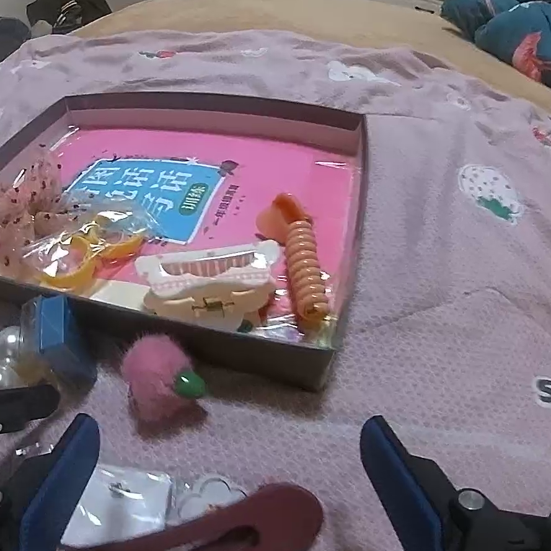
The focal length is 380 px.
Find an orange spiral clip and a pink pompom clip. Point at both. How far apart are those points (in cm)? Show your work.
Orange spiral clip: at (283, 222), depth ≈ 22.0 cm
Pink pompom clip: at (159, 376), depth ≈ 15.4 cm
Offset in the image plane ≈ 10.2 cm
Depth offset = 22.0 - 15.4 = 6.6 cm
Total distance = √(offset in the image plane² + depth offset²) = √(10.2² + 6.6²) = 12.1 cm
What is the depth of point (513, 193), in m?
0.24
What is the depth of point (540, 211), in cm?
22.9
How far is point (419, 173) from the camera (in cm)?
25.7
